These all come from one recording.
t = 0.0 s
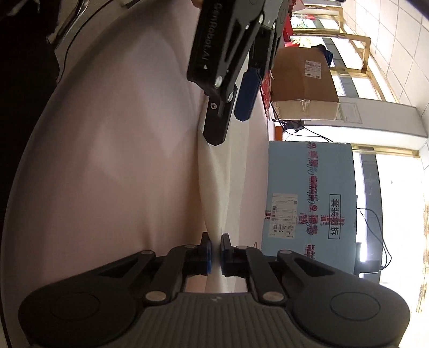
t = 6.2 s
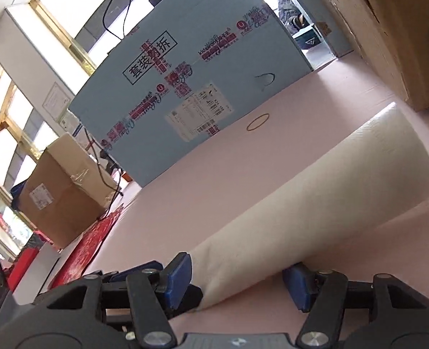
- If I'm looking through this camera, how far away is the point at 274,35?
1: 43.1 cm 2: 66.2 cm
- 1
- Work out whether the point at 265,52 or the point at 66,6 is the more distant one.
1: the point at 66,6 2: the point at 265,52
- 1
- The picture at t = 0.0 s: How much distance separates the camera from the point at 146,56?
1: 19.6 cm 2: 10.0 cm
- 2
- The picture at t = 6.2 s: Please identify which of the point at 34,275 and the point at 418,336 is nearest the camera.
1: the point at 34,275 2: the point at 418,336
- 2
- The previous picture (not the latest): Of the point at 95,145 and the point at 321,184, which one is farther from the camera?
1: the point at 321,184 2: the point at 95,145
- 1
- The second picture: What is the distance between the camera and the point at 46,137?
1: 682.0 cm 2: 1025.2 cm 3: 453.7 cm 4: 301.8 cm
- 4
